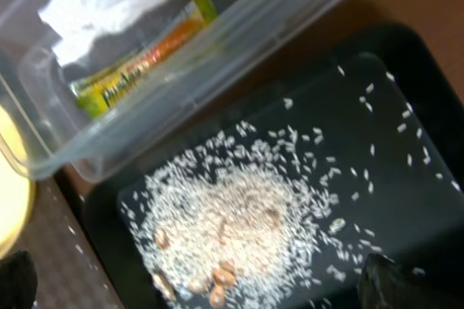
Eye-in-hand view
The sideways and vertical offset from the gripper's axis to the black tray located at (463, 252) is 19.3 centimetres right and 8.5 centimetres down.
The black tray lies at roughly 23.3 centimetres from the camera.
